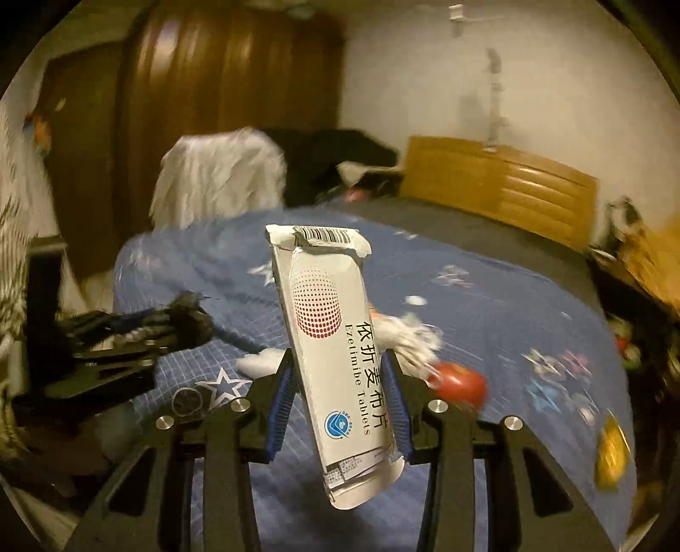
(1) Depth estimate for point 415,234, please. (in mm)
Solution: 1025 millimeters
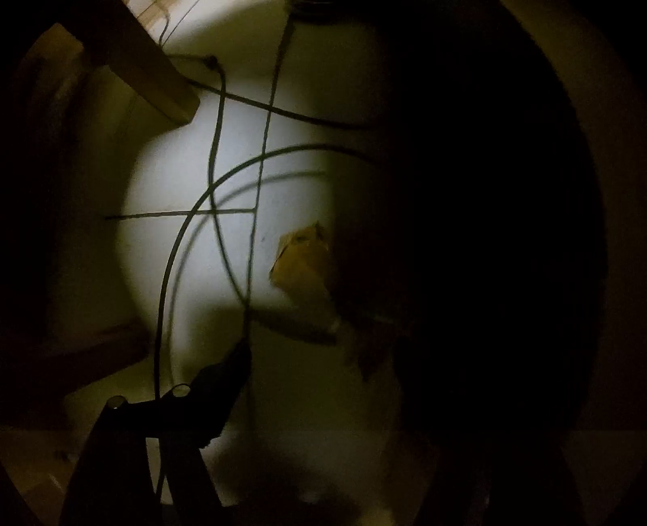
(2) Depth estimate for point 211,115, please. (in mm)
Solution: 93 millimeters
